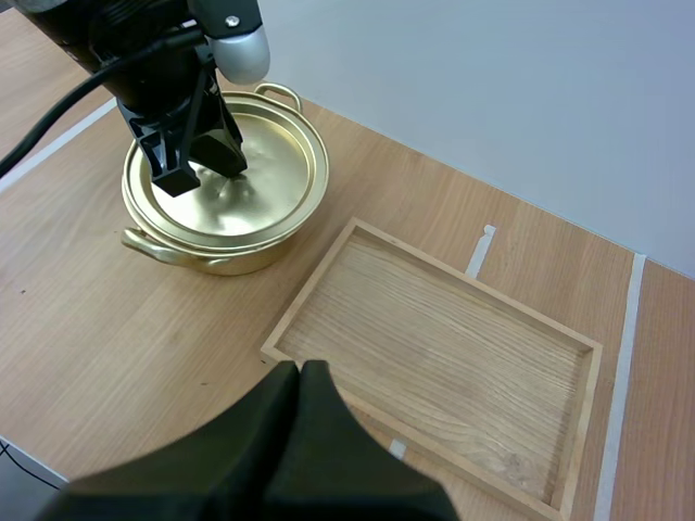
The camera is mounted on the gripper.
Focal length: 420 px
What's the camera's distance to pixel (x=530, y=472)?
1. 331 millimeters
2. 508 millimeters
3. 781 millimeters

1

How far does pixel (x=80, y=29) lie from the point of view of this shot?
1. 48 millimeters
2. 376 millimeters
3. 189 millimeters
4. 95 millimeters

3

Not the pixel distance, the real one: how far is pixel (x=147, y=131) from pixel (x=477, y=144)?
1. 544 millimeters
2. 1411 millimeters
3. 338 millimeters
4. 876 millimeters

3

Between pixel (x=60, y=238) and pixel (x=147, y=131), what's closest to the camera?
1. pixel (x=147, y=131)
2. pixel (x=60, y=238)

1

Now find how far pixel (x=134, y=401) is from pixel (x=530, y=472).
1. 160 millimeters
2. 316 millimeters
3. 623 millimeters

2

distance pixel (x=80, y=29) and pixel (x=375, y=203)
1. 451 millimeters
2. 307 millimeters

2

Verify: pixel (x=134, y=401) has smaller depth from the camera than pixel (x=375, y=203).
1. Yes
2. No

1

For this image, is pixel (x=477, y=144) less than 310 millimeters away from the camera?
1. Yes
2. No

2

